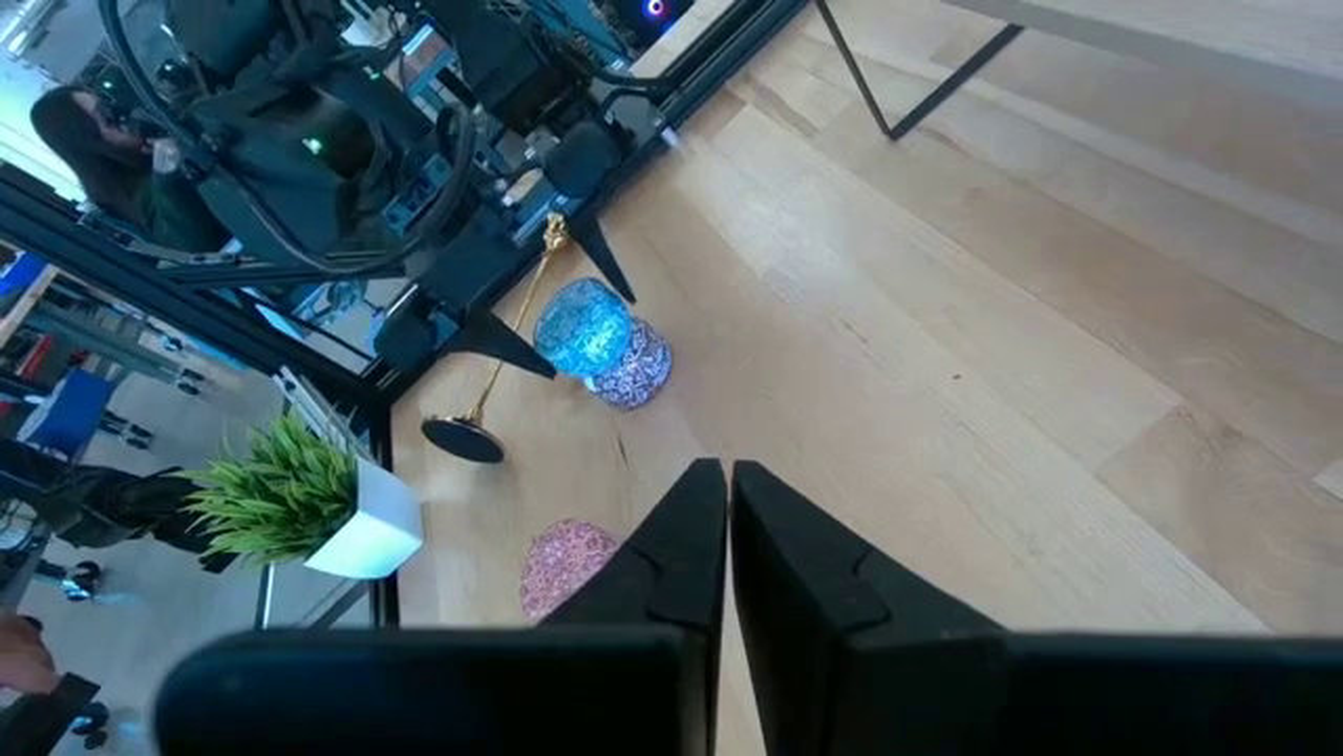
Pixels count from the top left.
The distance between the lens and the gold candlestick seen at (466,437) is 51.7 centimeters.
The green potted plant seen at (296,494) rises 14.6 centimeters from the table.
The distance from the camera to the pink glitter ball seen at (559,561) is 38.8 centimeters.
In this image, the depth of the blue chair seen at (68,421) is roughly 357.4 centimeters.
